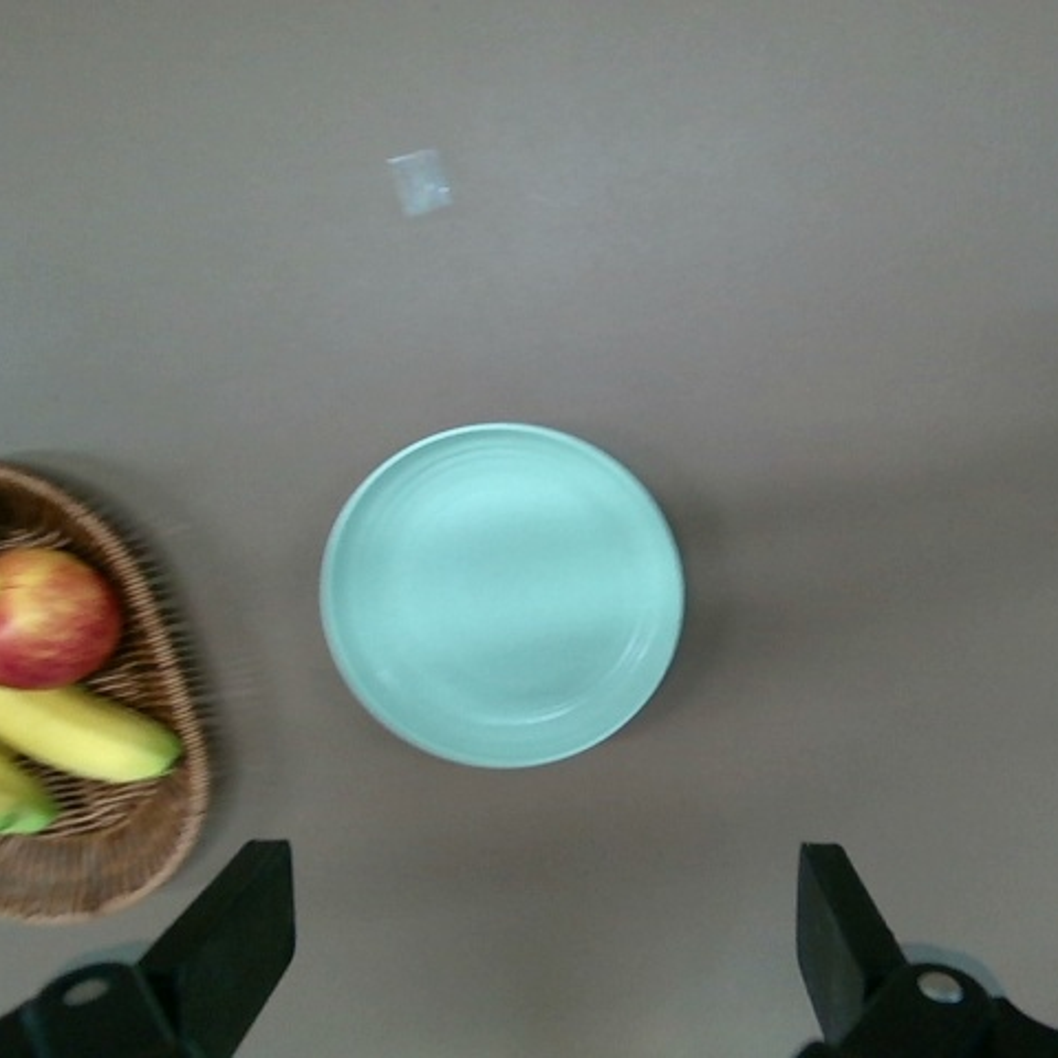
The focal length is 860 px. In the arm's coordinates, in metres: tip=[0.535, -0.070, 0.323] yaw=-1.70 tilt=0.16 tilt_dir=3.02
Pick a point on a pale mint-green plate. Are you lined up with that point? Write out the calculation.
Pale mint-green plate: pixel (503, 574)
Where the gripper would land: (582, 505)
Gap right in the image: about -0.046 m
Gap up in the image: about -0.040 m
Image right, in the arm's axes = (cos(yaw), sin(yaw)) = (cos(-1.70), sin(-1.70)) = (-0.129, -0.992)
Image up, in the arm's axes = (-sin(yaw), cos(yaw)) = (0.992, -0.129)
Move = gap right * image right + gap up * image up = -0.046 * (-0.129, -0.992) + (-0.040) * (0.992, -0.129) = (-0.034, 0.051) m
New position = tip + move = (0.535, -0.070) + (-0.034, 0.051) = (0.501, -0.019) m
Length of the move = sqrt((-0.034)^2 + 0.051^2) = 0.061 m
Lined up (within 0.02 m)? 0.061 >= 0.02, so no
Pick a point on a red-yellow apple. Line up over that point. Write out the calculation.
Red-yellow apple: pixel (34, 616)
Where the gripper would land: (582, 505)
Gap right in the image: about -0.274 m
Gap up in the image: about -0.038 m
Image right, in the arm's axes = (cos(yaw), sin(yaw)) = (cos(-1.70), sin(-1.70)) = (-0.129, -0.992)
Image up, in the arm's axes = (-sin(yaw), cos(yaw)) = (0.992, -0.129)
Move = gap right * image right + gap up * image up = -0.274 * (-0.129, -0.992) + (-0.038) * (0.992, -0.129) = (-0.002, 0.277) m
New position = tip + move = (0.535, -0.070) + (-0.002, 0.277) = (0.533, 0.207) m
Length of the move = sqrt((-0.002)^2 + 0.277^2) = 0.277 m
Already lined up (within 0.02 m)? 0.277 >= 0.02, so no
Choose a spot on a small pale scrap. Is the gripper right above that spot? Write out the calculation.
Small pale scrap: pixel (422, 181)
Where the gripper would land: (582, 505)
Gap right in the image: about -0.081 m
Gap up in the image: about 0.173 m
Image right, in the arm's axes = (cos(yaw), sin(yaw)) = (cos(-1.70), sin(-1.70)) = (-0.129, -0.992)
Image up, in the arm's axes = (-sin(yaw), cos(yaw)) = (0.992, -0.129)
Move = gap right * image right + gap up * image up = -0.081 * (-0.129, -0.992) + 0.173 * (0.992, -0.129) = (0.182, 0.058) m
New position = tip + move = (0.535, -0.070) + (0.182, 0.058) = (0.717, -0.012) m
Length of the move = sqrt(0.182^2 + 0.058^2) = 0.191 m
Lined up (within 0.02 m)? 0.191 >= 0.02, so no
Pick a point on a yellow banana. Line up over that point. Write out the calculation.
Yellow banana: pixel (69, 728)
Where the gripper would land: (582, 505)
Gap right in the image: about -0.280 m
Gap up in the image: about -0.109 m
Image right, in the arm's axes = (cos(yaw), sin(yaw)) = (cos(-1.70), sin(-1.70)) = (-0.129, -0.992)
Image up, in the arm's axes = (-sin(yaw), cos(yaw)) = (0.992, -0.129)
Move = gap right * image right + gap up * image up = -0.280 * (-0.129, -0.992) + (-0.109) * (0.992, -0.129) = (-0.072, 0.292) m
New position = tip + move = (0.535, -0.070) + (-0.072, 0.292) = (0.463, 0.222) m
Length of the move = sqrt((-0.072)^2 + 0.292^2) = 0.301 m
Already lined up (within 0.02 m)? 0.301 >= 0.02, so no
